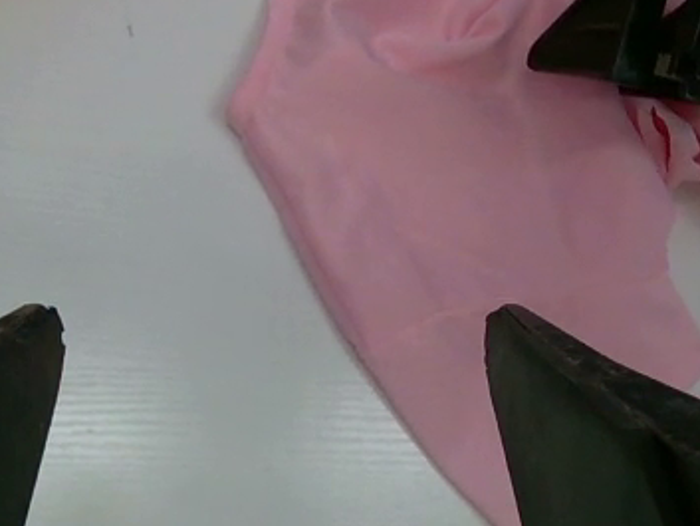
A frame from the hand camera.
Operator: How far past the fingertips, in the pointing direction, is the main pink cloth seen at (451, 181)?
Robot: 0.194 m
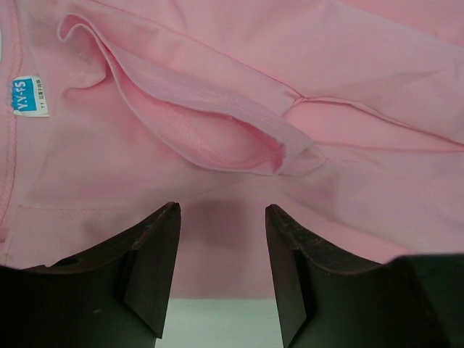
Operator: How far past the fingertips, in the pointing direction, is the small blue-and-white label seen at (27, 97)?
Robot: 0.066 m
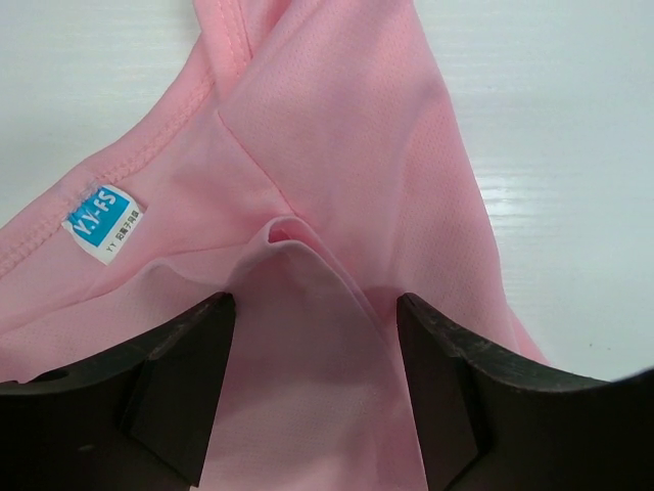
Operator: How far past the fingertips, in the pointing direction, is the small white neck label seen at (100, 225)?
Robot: 0.011 m
